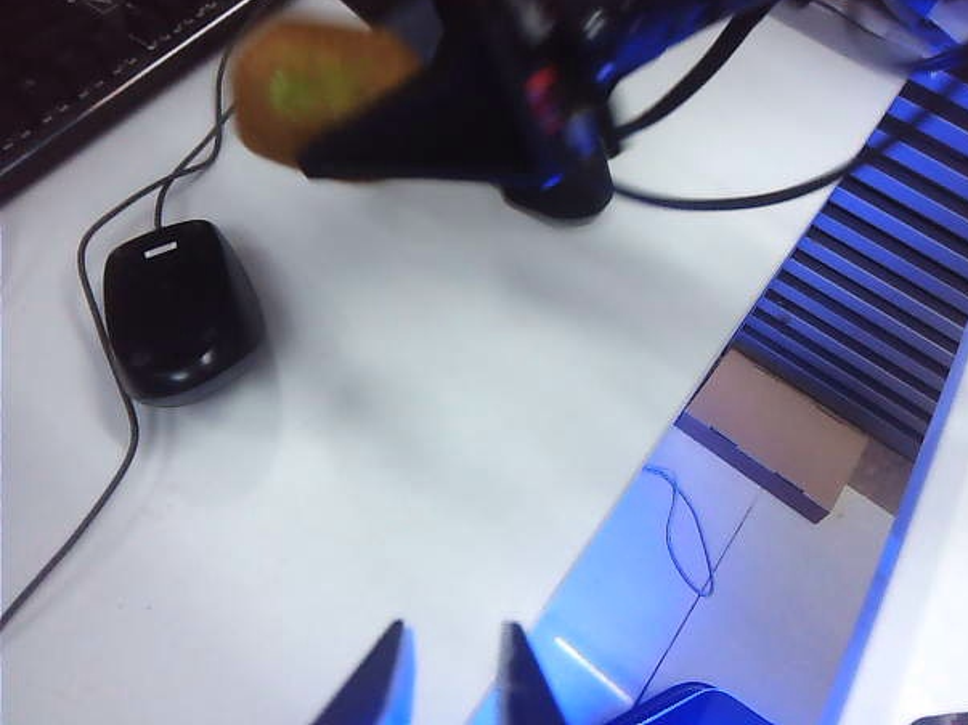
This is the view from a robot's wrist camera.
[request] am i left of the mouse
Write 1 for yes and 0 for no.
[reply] 0
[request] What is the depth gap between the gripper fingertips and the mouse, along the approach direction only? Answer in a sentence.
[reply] Moving straight along its axis, the tool tip reaches the level of the mouse after 198 mm.
